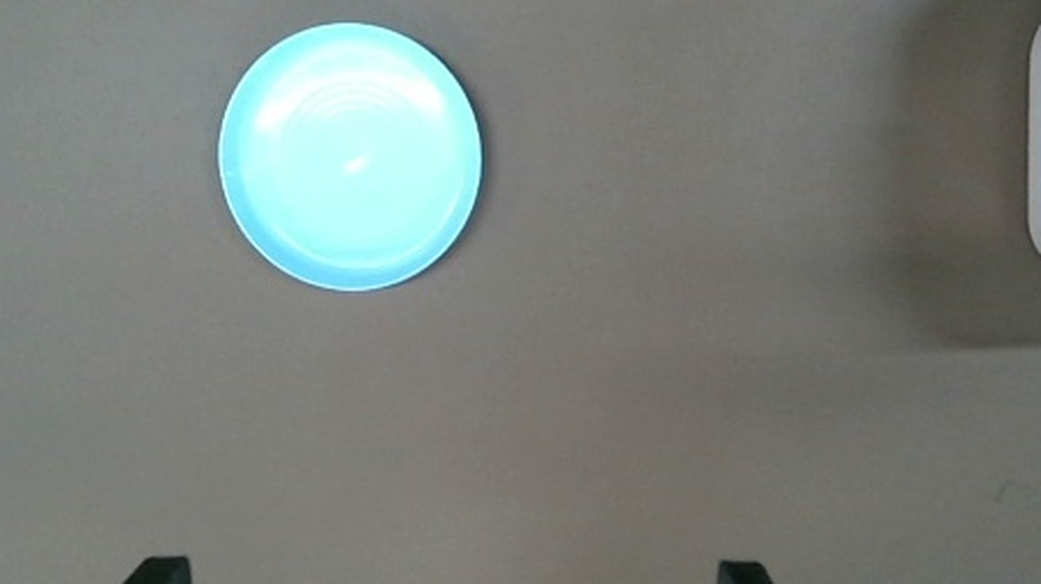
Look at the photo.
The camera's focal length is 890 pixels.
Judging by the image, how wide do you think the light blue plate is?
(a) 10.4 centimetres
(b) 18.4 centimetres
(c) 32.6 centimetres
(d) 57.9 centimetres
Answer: b
